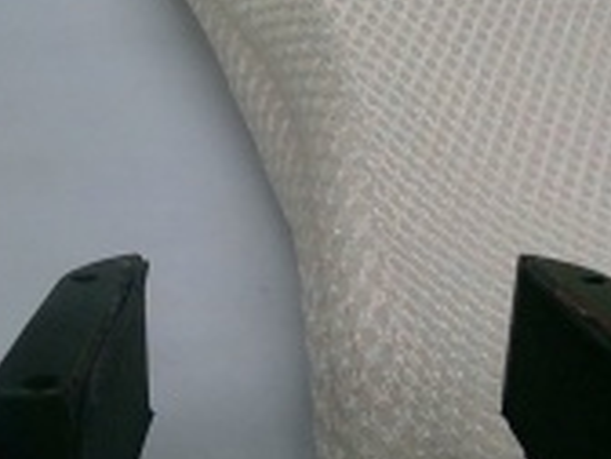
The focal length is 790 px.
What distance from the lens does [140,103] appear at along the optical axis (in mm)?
183

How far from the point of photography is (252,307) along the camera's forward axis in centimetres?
14.7

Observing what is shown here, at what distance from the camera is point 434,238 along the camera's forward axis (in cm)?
16.4

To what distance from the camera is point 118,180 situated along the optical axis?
0.543 feet

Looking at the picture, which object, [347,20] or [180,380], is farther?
[347,20]

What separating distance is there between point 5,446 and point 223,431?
0.209ft

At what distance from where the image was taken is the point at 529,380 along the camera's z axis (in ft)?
0.313

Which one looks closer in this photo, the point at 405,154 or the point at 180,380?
the point at 180,380

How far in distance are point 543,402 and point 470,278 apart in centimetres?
6.6

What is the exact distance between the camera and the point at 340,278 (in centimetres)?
15.0

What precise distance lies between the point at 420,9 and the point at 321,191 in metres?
0.074

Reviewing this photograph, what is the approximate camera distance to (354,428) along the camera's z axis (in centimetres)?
13.0

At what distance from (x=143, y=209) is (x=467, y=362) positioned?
0.071 meters

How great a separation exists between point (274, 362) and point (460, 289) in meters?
0.040

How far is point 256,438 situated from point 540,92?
0.120 meters

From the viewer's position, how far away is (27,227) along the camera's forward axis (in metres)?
0.154

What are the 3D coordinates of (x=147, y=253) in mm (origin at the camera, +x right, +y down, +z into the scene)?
(-31, 5, 153)

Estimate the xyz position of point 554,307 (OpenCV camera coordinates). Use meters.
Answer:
(0.028, 0.009, 0.090)

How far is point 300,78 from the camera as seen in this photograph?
174mm

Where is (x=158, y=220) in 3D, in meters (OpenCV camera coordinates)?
(-0.030, -0.002, 0.160)

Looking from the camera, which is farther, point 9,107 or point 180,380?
point 9,107
